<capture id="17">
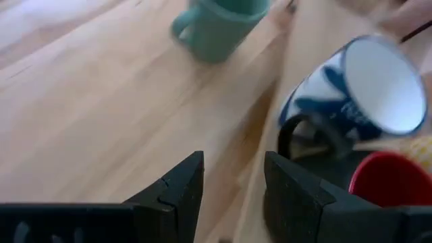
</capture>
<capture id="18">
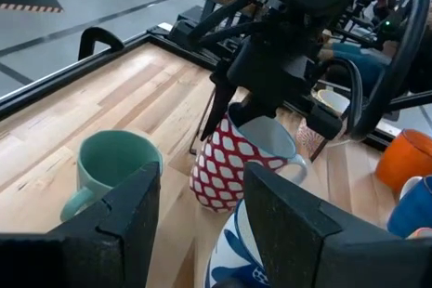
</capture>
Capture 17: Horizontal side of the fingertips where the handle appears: right
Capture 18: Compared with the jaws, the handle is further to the left in the image.
